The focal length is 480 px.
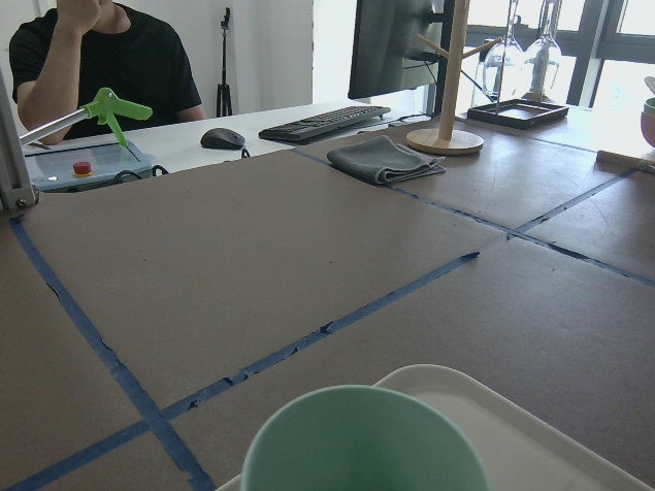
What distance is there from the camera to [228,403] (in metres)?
0.283

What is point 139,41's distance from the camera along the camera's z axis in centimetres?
133.1

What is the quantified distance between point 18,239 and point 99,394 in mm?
263

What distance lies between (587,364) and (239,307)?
0.250 meters

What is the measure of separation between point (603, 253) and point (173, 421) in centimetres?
41.7

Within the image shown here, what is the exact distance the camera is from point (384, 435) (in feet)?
0.622

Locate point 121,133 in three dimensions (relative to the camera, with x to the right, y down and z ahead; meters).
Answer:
(-0.432, -0.235, 1.007)

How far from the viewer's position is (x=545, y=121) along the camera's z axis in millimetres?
989

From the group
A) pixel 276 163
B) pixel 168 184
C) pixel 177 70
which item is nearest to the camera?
pixel 168 184

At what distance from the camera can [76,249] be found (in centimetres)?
45.6

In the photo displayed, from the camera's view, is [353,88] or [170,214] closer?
[170,214]

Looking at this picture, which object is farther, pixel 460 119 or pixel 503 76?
pixel 503 76

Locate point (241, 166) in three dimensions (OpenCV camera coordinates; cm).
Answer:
(-12.3, -11.3, 69.1)

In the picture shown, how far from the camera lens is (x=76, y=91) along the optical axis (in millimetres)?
1140

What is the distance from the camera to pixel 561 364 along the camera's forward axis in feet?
1.049

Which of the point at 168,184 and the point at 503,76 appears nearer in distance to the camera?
the point at 168,184

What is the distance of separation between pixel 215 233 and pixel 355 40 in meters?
0.630

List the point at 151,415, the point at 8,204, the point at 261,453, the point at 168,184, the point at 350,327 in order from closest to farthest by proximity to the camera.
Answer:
the point at 261,453, the point at 151,415, the point at 350,327, the point at 8,204, the point at 168,184

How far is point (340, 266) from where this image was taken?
0.435m

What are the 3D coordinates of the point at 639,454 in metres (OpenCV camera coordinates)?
(0.167, 0.112, 0.255)

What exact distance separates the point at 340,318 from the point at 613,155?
0.603m

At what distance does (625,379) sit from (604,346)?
3.5cm

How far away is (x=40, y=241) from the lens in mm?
467
